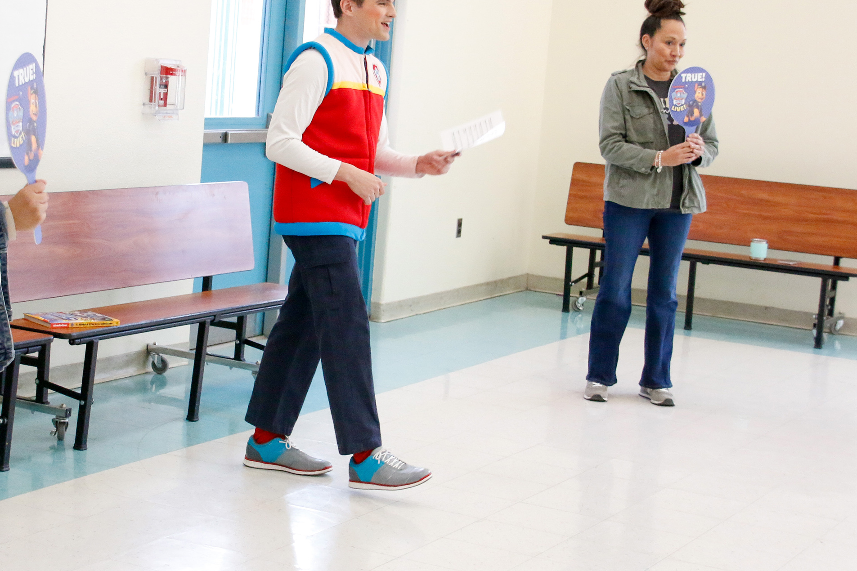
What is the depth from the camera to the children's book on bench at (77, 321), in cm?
444.9
